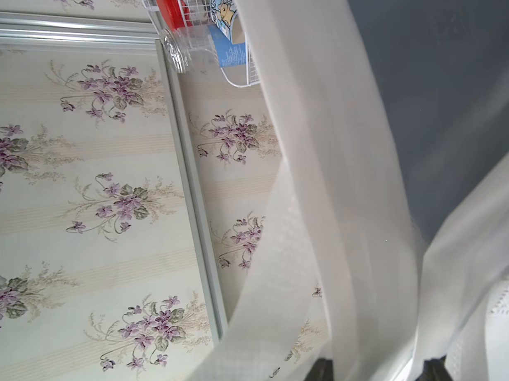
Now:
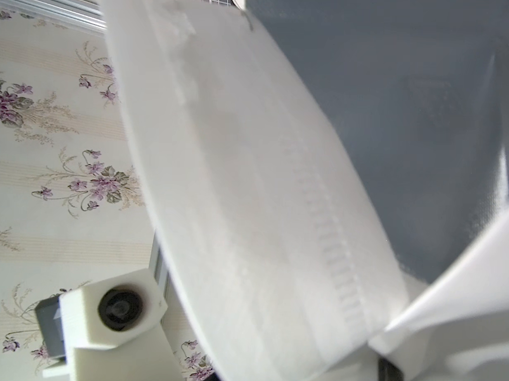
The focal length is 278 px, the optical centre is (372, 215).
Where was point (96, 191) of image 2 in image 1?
[123, 211]
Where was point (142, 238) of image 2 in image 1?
[181, 243]
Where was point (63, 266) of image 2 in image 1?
[122, 288]
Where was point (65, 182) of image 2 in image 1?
[91, 211]
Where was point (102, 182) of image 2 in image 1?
[125, 202]
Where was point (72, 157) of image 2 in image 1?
[87, 185]
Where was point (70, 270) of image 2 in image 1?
[129, 289]
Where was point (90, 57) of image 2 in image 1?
[61, 76]
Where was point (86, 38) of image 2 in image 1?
[49, 56]
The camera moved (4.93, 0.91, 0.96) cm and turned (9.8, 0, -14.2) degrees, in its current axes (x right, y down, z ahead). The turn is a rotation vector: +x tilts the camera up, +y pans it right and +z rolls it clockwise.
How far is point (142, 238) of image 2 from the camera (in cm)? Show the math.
Same point in image 1: (181, 243)
Lens distortion: small
Corrected for the turn = (181, 243) rotated by (-9.8, 0, 14.2) degrees = (171, 242)
Parallax in x = 171 - 142 = 29 px
Pixels from centre = 171 - 372 = -201 px
Depth = (focal length * move right - pixels from centre * move ahead) / parallax = (278 * 4.93 - (-201) * 0.96) / 29 = (1370.54 - (-192.96)) / 29 = 1563.5 / 29 = 53.9 cm
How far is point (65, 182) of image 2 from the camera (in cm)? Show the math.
Same point in image 1: (91, 211)
Lens distortion: small
Corrected for the turn = (91, 211) rotated by (-9.8, 0, 14.2) degrees = (97, 190)
Parallax in x = 97 - 65 = 32 px
Pixels from centre = 97 - 372 = -275 px
Depth = (focal length * move right - pixels from centre * move ahead) / parallax = (278 * 4.93 - (-275) * 0.96) / 32 = (1370.54 - (-264)) / 32 = 1634.54 / 32 = 51.1 cm
